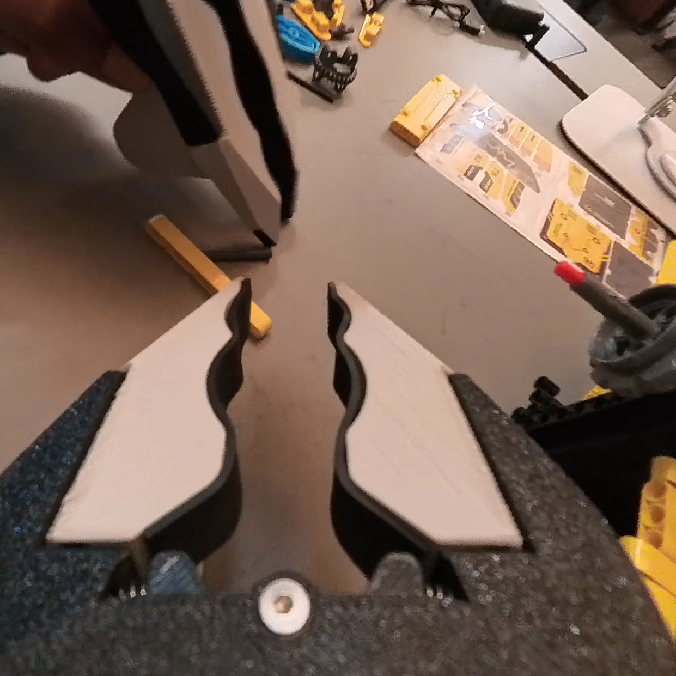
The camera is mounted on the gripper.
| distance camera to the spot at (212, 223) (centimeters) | 20.2 |
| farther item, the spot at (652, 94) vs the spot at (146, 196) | spot at (652, 94) |
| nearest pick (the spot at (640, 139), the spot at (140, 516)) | spot at (140, 516) |
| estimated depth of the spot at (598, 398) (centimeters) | 17.0 |
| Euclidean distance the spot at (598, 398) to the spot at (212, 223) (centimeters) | 17.4 |
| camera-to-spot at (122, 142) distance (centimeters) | 16.7 |
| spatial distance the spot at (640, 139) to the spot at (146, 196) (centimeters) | 45.3 |
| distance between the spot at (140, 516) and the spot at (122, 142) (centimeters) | 15.9 |
